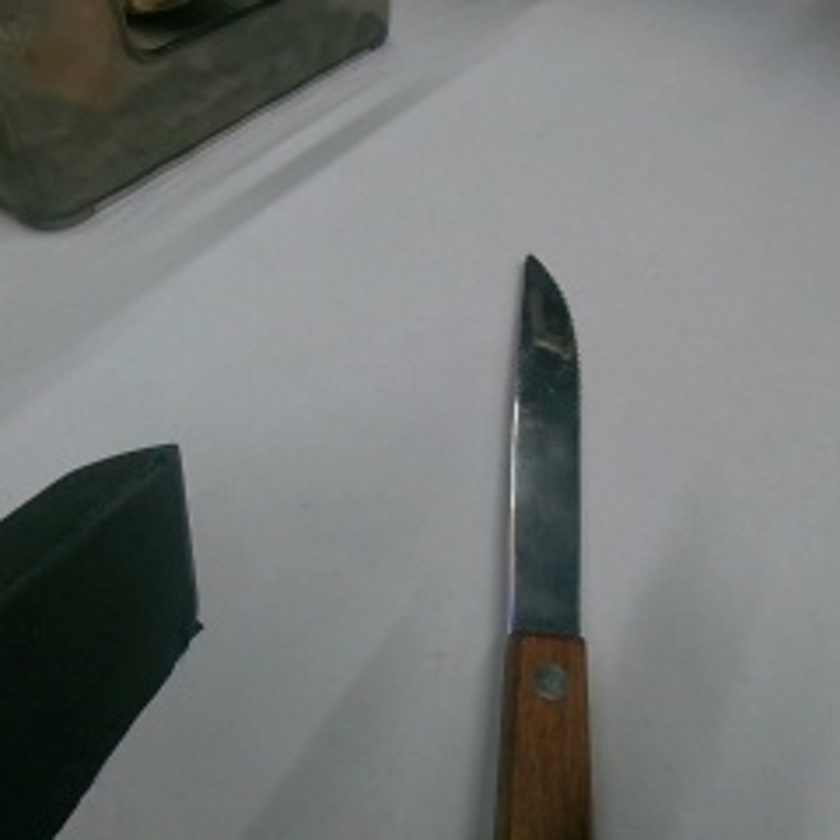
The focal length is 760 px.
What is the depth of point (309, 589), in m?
0.14
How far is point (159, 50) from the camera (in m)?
0.19
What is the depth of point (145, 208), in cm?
19.8
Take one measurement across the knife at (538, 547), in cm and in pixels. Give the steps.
Real span ≈ 1.4 cm
Opposite edges: (509, 547), (579, 547)
Apparent span = 579 − 509 = 70 px
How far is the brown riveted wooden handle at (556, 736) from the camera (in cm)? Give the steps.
Real span ≈ 1.3 cm
Opposite edges: (502, 736), (586, 736)
Apparent span = 586 − 502 = 84 px
Depth = focal length × real span ÷ apparent span = 760 × 1.3 ÷ 84 = 11.8 cm
